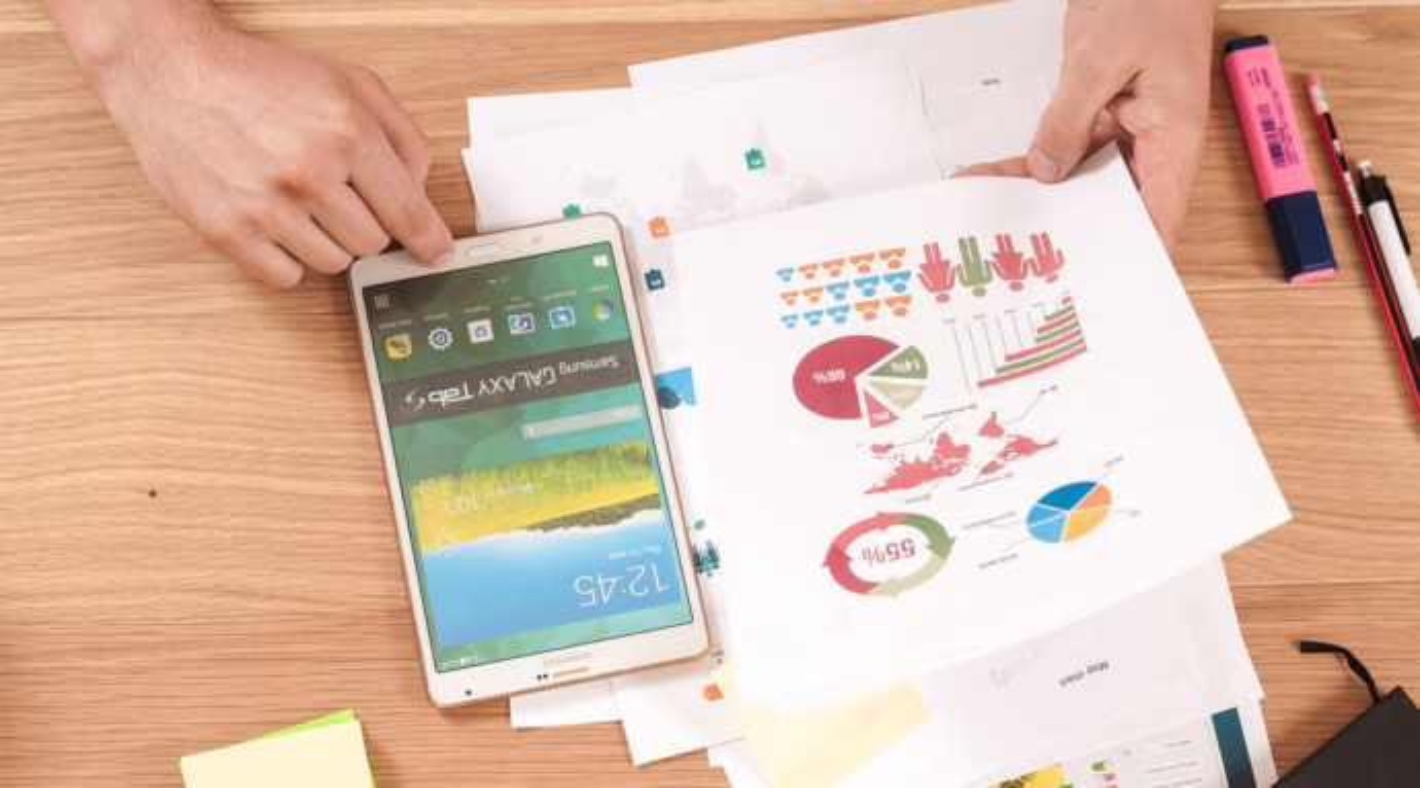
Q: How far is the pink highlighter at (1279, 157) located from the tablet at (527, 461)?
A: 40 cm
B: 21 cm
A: A
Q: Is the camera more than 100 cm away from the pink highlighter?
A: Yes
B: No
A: B
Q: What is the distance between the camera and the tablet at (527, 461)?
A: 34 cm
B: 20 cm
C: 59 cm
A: C
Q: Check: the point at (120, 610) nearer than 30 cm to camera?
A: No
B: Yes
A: A
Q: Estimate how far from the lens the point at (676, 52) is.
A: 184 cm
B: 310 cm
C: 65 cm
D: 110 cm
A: C
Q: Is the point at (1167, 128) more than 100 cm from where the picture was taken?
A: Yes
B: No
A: B
